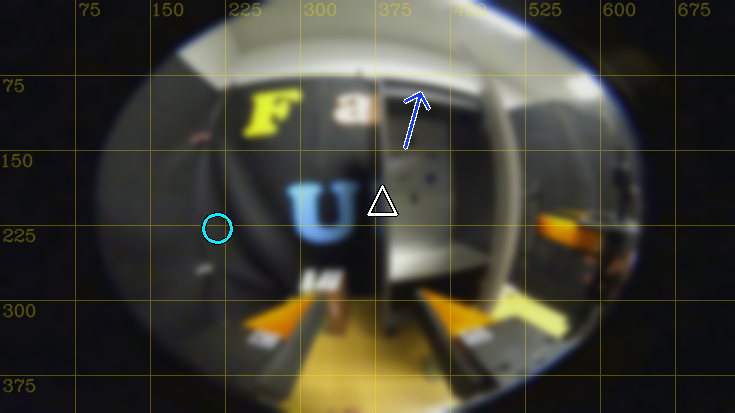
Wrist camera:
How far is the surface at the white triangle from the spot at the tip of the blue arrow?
Approx. 40.4 cm
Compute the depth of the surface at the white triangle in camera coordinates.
Approx. 44.9 cm
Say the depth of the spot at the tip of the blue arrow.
Approx. 44.5 cm
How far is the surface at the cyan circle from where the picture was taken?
Approx. 65.5 cm
